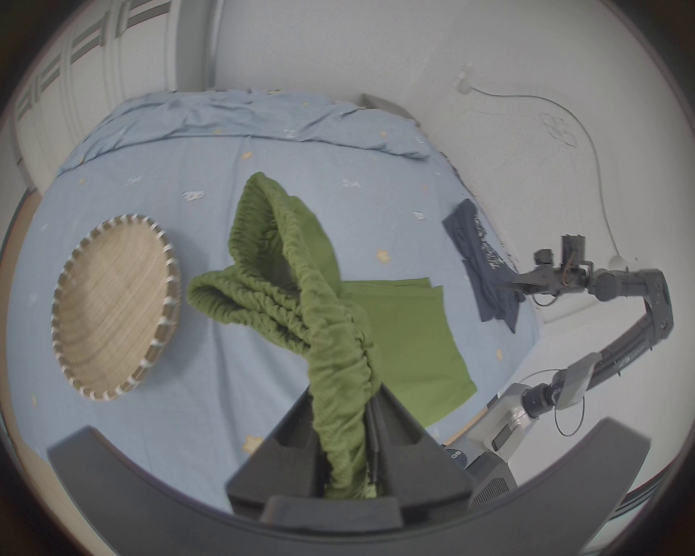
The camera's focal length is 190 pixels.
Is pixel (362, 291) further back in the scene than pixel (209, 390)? yep
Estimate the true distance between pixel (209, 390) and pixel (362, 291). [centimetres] about 30.5cm
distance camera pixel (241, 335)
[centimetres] about 25.8cm
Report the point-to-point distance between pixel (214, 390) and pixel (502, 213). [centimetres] about 117.3cm
